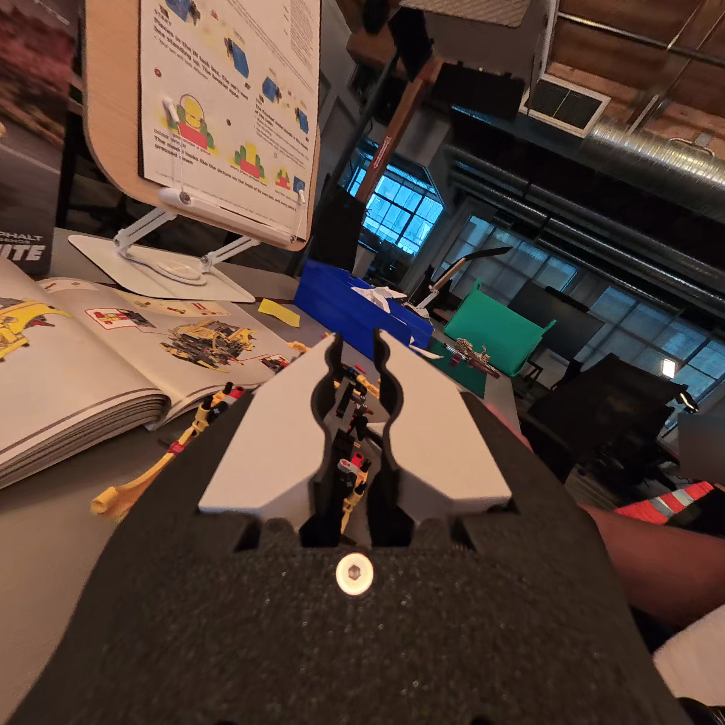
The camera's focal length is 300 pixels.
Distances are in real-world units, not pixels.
Q1. What is the direct line distance between the spot at (258, 711) and the spot at (445, 41)?
A1. Around 40.5 inches.

Q2. How far is the spot at (445, 41) beyond the spot at (712, 654) as seen from the camera?
A2. Around 17.1 inches.

Q3. Determine whether the spot at (367, 563) is positioned at a distance of less than 1 inch from the camera.
A3. No.

Q4. The spot at (560, 34) — depth?
A4. Around 118.2 inches.

Q5. What distance separates the spot at (623, 392) from the camera?
A5. Around 44.2 inches.

Q6. The spot at (258, 711) or the spot at (350, 467), farther from camera?
A6. The spot at (350, 467).

Q7. Estimate the distance that separates the spot at (367, 563) and the spot at (712, 654).
A7. Around 16.2 inches.

